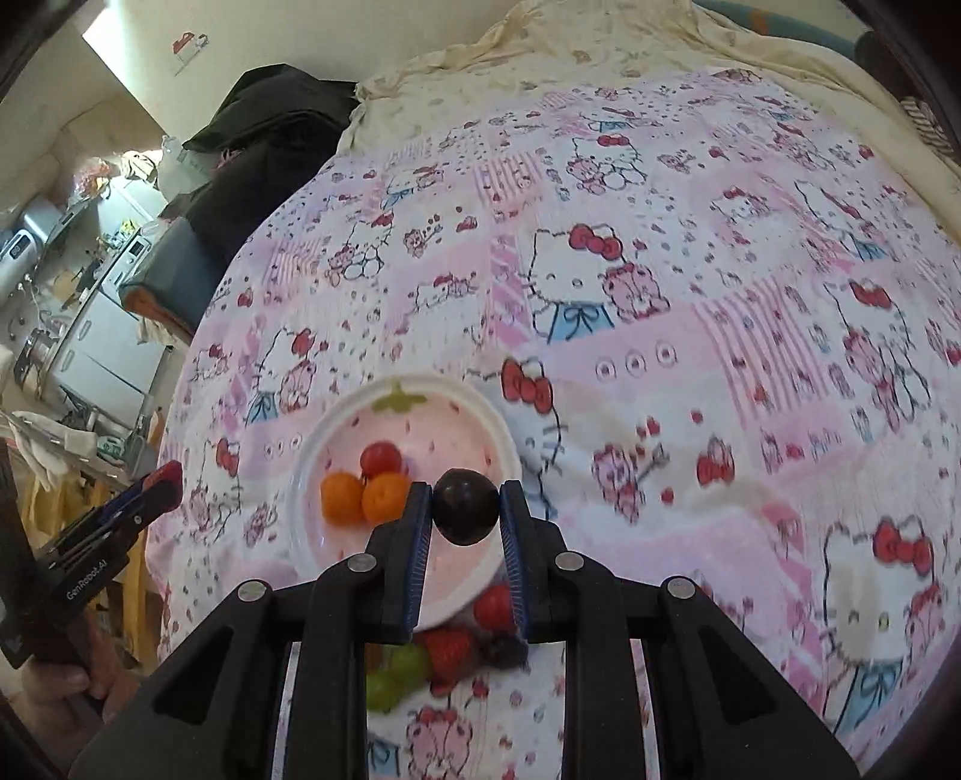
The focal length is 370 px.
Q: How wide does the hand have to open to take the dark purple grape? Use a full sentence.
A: The width across the dark purple grape works out to 2.5 cm.
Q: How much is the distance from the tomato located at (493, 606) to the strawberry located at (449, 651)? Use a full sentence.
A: Measured in 3D, the distance from the tomato to the strawberry is 4.0 cm.
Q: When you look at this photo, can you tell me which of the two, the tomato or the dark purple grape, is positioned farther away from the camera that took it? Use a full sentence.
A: Of the tomato and the dark purple grape, the more distant from the viewpoint is the tomato.
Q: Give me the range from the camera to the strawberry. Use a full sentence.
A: From the lens, the strawberry is about 18.1 cm away.
